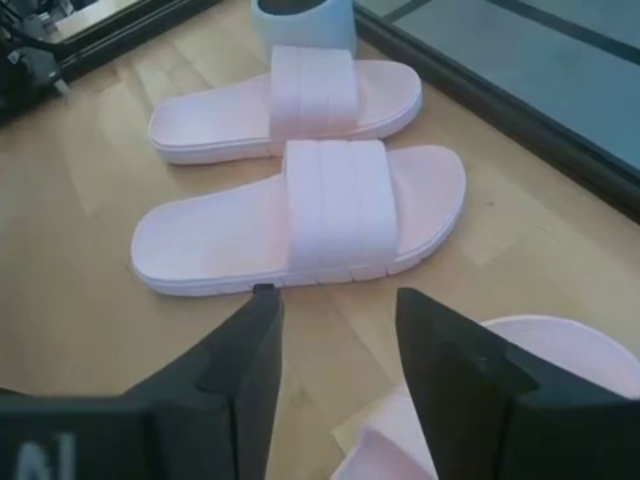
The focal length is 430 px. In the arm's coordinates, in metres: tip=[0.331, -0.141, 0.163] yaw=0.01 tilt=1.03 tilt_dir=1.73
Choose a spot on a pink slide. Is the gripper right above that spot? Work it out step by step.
Pink slide: at (324, 98)
Going straight down, the gripper lands at: (386, 427)
Gap right in the picture ≈ -0.021 m
Gap up in the picture ≈ 0.250 m
Picture right, in the arm's axes = (cos(yaw), sin(yaw)) = (cos(0.01), sin(0.01)) = (1.000, 0.010)
Picture up, in the arm's axes = (-sin(yaw), cos(yaw)) = (-0.010, 1.000)
Move = gap right × picture right + gap up × picture up = -0.021 × (1.000, 0.010) + 0.250 × (-0.010, 1.000) = (-0.024, 0.250) m
Target = tip + move = (0.331, -0.141) + (-0.024, 0.250) = (0.307, 0.109) m
Length of the move = √((-0.024)² + 0.250²) = 0.251 m
Lined up (within 0.02 m)? 0.251 ≥ 0.02, so no
